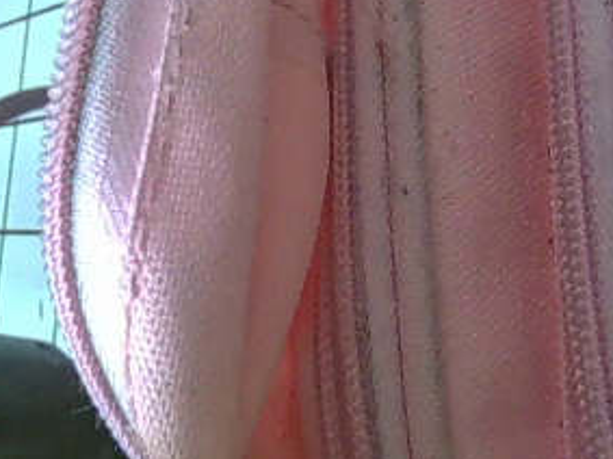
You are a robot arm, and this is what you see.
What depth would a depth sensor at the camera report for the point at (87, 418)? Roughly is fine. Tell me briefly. Roughly 237 mm.
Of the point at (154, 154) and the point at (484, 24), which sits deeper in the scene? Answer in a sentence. The farther one is the point at (484, 24).
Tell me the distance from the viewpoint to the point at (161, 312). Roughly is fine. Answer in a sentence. It's about 80 mm away.
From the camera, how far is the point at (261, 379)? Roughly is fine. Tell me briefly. 94 mm from the camera.
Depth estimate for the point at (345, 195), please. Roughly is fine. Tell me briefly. Maybe 114 mm.
